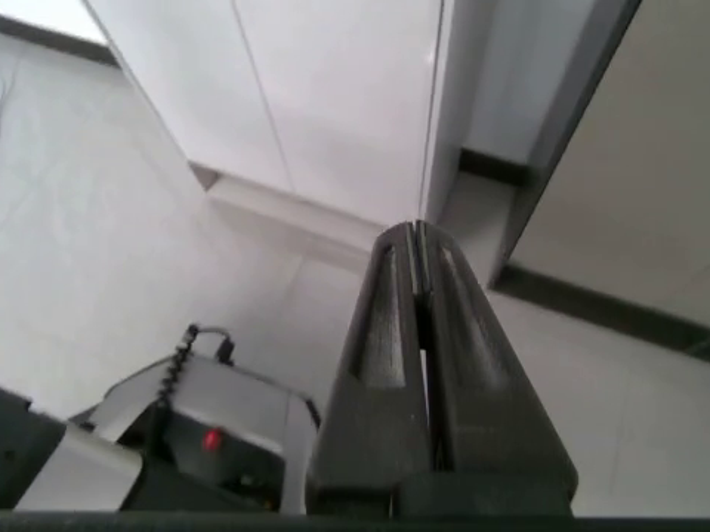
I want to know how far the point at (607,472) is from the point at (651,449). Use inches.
4 in.
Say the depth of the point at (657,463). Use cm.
96 cm.
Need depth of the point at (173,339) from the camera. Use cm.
112 cm.
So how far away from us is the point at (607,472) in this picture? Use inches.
38 in.
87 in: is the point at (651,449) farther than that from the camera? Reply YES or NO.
NO.
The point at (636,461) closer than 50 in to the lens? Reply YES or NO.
YES.
